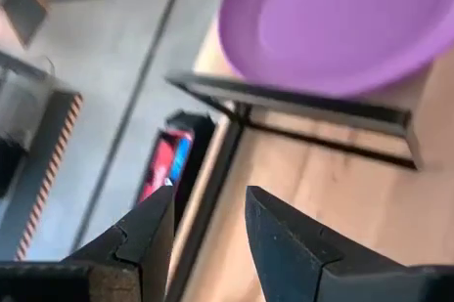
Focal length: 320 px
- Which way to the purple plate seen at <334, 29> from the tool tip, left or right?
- Right
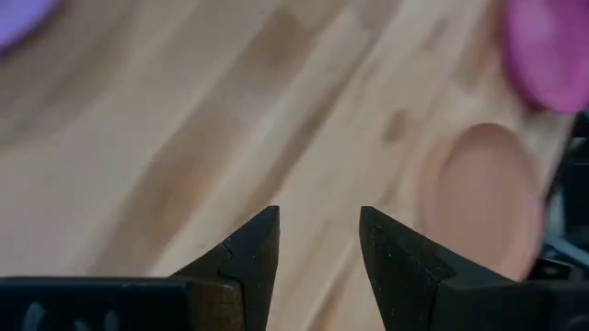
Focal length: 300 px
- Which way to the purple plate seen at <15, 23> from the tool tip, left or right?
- Left
